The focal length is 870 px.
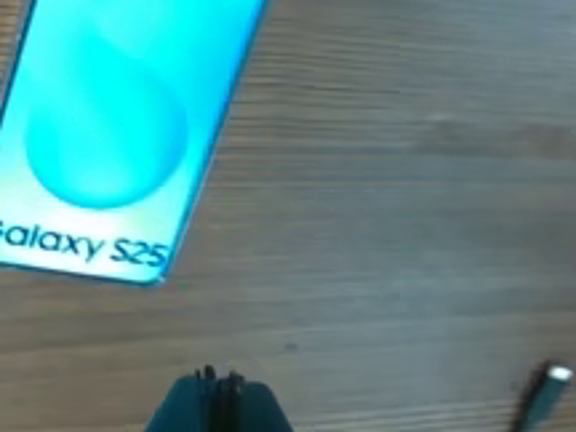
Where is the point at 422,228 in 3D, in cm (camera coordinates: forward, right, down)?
(34.4, 5.2, 0.4)

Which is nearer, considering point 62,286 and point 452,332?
point 62,286

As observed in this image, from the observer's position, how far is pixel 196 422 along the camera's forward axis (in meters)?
0.082

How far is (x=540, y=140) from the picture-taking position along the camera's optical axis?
1.129 feet

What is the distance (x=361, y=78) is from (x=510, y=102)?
66 mm

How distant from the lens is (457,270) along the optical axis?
0.363m

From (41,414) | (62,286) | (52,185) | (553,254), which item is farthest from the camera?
(553,254)

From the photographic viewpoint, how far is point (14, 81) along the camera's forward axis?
0.810 feet

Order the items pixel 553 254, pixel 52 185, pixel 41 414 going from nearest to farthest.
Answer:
pixel 52 185 → pixel 41 414 → pixel 553 254

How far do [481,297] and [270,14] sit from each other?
16.5 centimetres

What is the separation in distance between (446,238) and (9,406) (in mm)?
177

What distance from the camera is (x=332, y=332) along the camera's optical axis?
0.353 metres

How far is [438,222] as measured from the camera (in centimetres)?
34.6

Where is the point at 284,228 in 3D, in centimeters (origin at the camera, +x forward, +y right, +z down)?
(31.9, -0.2, 0.4)

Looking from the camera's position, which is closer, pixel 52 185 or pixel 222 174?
pixel 52 185

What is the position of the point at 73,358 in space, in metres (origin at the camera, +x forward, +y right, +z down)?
(0.313, -0.077, 0.051)

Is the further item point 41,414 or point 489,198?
point 489,198

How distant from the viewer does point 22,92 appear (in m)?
0.249

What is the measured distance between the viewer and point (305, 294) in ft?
1.110

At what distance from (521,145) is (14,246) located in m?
0.194

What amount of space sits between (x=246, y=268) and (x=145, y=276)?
4.2 centimetres

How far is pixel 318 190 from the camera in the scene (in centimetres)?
31.7

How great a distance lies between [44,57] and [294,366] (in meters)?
0.169
